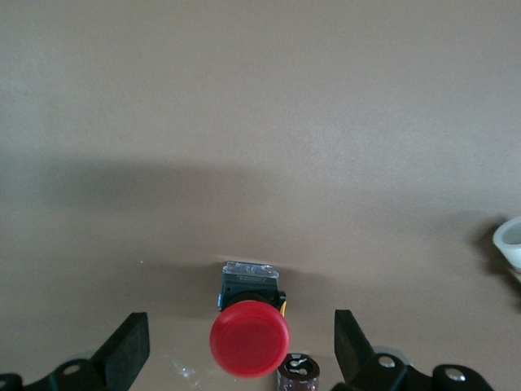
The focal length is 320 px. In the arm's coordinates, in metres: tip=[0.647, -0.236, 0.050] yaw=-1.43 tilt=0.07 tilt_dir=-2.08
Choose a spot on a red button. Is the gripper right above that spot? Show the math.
Red button: at (250, 331)
Spot straight below the gripper: (243, 318)
Error right in the image ≈ 0.003 m
Error up in the image ≈ 0.003 m
Image right, in the arm's axes = (cos(yaw), sin(yaw)) = (cos(-1.43), sin(-1.43)) = (0.140, -0.990)
Image up, in the arm's axes = (-sin(yaw), cos(yaw)) = (0.990, 0.140)
Move = error right · image right + error up · image up = 0.003 · (0.140, -0.990) + 0.003 · (0.990, 0.140) = (0.003, -0.003) m
Goal = tip + move = (0.647, -0.236) + (0.003, -0.003) = (0.650, -0.239) m
Distance to move = √(0.003² + (-0.003)²) = 0.004 m
Lined up (within 0.02 m)? 0.004 < 0.02, so yes
